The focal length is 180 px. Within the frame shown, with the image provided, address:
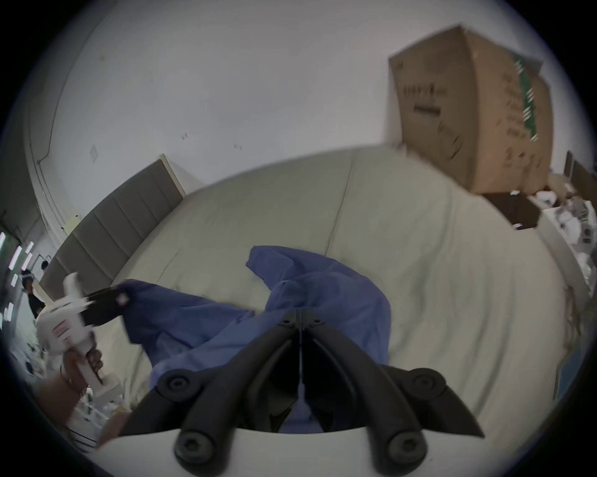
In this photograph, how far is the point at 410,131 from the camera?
2.077ft

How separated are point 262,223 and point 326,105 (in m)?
0.72

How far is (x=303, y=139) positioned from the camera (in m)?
0.86

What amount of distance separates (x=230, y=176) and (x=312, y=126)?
601mm

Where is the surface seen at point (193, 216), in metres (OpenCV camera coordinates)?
(-0.478, -0.103, 0.710)

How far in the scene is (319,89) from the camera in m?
0.67

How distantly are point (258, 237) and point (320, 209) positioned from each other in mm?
171

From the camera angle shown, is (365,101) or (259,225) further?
(365,101)

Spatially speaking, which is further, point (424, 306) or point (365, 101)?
point (365, 101)

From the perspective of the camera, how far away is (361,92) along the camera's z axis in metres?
0.65

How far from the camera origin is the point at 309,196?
0.52 m

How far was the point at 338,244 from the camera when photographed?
33.2 cm

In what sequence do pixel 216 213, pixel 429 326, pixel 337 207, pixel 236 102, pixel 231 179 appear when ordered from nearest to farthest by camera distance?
pixel 429 326, pixel 337 207, pixel 216 213, pixel 236 102, pixel 231 179

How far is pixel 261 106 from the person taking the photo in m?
0.75

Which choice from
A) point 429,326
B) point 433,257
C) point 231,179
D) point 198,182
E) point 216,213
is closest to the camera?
point 429,326

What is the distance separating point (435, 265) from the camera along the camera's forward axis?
0.770 ft

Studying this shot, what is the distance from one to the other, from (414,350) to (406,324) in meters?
0.04

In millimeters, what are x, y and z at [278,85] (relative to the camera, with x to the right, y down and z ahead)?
(-99, -777, 669)

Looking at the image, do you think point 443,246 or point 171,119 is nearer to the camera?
point 443,246

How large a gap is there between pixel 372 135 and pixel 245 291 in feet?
3.12

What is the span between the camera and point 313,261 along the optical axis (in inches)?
10.38

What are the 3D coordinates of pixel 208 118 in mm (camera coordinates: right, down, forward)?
(-530, -709, 792)

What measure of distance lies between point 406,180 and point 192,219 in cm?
82.1
